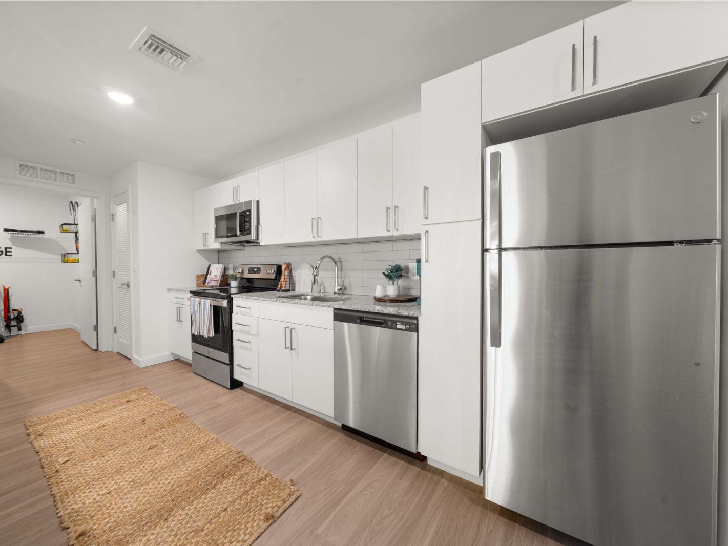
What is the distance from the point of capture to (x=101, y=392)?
9.45ft

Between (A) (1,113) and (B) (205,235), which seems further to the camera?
(B) (205,235)

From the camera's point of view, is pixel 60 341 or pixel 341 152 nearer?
pixel 341 152

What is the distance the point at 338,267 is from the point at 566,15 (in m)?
2.35

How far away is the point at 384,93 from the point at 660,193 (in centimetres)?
180

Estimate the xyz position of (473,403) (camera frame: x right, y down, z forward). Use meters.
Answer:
(0.57, 0.68, 1.59)

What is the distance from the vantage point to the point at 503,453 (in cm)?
142

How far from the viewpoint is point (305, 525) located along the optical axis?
1.41 m

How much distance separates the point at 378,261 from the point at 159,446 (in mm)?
2123

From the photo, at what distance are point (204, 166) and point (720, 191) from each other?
14.6 ft

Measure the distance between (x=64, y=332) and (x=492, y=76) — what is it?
312 inches

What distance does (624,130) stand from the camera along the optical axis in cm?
118

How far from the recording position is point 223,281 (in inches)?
161

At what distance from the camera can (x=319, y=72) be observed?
1.99 meters

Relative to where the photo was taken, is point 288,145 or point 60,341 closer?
point 288,145

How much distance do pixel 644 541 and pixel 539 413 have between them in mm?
524

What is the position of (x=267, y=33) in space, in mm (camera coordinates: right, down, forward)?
(-541, -1332, 1665)

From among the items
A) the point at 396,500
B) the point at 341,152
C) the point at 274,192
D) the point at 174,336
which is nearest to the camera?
the point at 396,500

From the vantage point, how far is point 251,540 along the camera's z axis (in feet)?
4.30

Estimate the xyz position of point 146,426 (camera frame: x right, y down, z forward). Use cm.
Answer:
(-164, 115, 224)

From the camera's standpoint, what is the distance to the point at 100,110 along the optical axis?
241 cm

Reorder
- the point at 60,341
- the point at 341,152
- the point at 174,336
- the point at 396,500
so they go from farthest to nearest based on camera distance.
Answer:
the point at 60,341 > the point at 174,336 > the point at 341,152 > the point at 396,500

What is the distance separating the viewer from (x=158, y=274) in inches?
149
